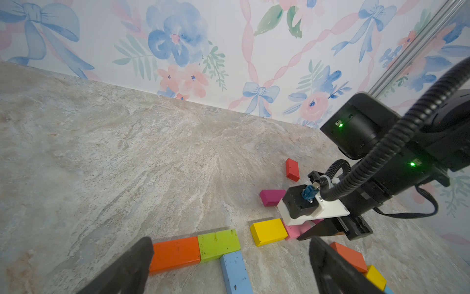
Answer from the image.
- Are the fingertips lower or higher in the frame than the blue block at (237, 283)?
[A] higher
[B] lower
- A
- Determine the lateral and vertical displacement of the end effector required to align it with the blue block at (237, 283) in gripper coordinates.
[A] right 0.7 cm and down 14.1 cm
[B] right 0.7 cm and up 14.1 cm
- A
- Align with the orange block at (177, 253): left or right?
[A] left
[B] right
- A
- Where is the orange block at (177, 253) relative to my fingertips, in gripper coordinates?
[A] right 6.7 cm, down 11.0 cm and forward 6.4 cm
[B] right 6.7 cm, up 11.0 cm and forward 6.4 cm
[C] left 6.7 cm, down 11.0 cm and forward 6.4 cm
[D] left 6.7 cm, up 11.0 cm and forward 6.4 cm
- C
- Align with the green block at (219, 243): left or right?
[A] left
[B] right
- A
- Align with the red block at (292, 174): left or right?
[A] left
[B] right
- B
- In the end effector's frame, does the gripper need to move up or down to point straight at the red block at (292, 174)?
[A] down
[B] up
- A
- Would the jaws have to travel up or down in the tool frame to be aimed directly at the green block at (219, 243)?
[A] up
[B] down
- B
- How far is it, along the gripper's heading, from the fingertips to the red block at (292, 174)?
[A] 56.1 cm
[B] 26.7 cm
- B
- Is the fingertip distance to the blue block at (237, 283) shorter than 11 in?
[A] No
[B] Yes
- B
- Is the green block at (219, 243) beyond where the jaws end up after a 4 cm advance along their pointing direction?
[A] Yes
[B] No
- A
